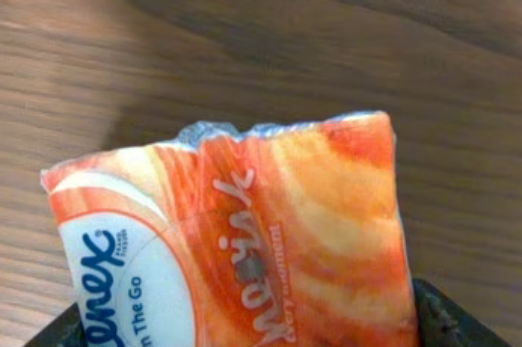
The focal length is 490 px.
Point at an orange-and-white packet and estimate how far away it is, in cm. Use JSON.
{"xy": [233, 228], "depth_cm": 8.1}
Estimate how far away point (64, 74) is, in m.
0.12
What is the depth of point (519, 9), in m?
0.12
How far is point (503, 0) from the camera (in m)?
0.12
